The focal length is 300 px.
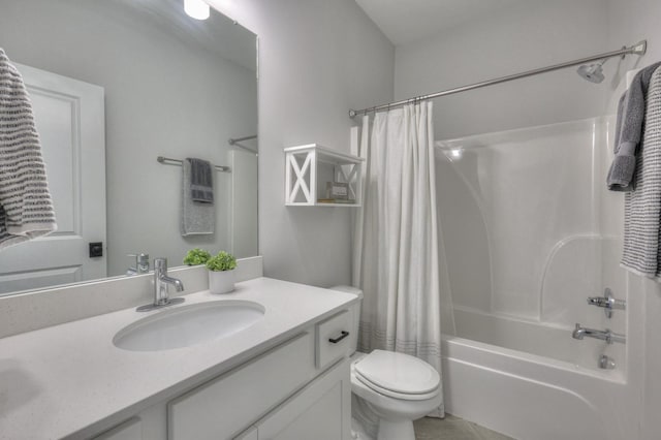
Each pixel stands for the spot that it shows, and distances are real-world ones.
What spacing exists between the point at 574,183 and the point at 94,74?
2.62 meters

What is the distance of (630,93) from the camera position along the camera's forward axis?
113 centimetres

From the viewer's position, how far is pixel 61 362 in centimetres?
60

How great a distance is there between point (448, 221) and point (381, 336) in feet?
3.65

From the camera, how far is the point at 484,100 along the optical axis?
2.33 m

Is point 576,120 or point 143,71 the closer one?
point 143,71

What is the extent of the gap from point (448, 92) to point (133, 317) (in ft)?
6.20

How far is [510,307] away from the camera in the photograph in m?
2.16

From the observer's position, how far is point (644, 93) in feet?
3.63

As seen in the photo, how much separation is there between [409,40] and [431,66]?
0.32m

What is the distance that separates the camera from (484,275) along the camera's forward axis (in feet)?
7.46

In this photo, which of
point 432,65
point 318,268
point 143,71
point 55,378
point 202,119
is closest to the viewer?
point 55,378

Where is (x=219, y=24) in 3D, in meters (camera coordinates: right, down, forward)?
(-0.47, -0.82, 1.24)

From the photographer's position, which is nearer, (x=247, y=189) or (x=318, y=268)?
(x=247, y=189)

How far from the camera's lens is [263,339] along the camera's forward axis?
72 cm

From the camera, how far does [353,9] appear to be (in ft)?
6.94

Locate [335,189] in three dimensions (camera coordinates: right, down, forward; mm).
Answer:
(27, -177, 1715)

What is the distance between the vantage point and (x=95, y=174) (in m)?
0.90

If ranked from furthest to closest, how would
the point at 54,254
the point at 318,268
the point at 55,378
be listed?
the point at 318,268
the point at 54,254
the point at 55,378

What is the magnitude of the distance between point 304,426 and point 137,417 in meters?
0.51

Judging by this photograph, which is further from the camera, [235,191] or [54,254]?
[235,191]

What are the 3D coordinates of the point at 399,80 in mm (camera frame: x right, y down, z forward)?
(636, -1295, 2734)

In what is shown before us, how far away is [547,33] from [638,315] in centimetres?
196
